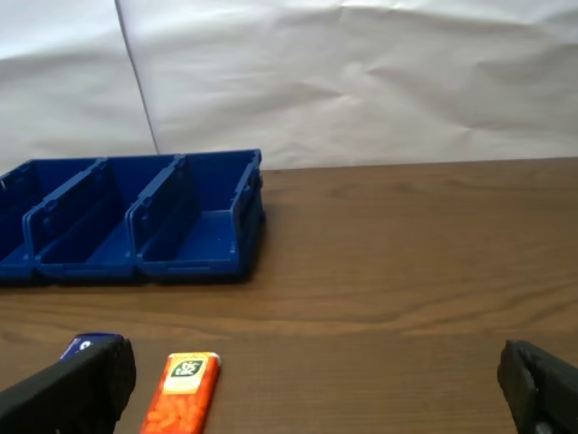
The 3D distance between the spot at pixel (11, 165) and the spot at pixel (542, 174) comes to 807 millimetres.
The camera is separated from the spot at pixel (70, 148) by 630 millimetres.
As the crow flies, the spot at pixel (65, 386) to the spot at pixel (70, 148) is 641 millimetres.
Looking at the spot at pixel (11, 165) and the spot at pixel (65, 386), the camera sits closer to the spot at pixel (65, 386).
